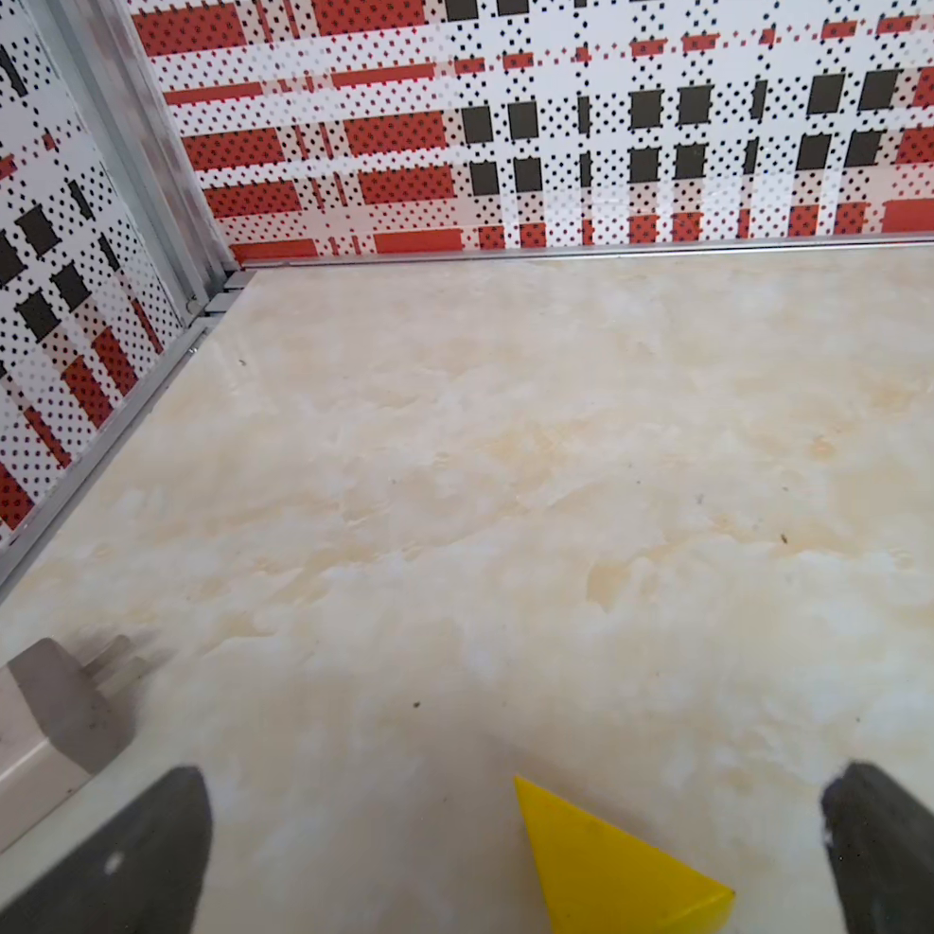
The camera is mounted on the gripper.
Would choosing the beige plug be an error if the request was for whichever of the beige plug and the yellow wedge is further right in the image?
Yes
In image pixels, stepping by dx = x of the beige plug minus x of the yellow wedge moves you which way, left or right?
Left
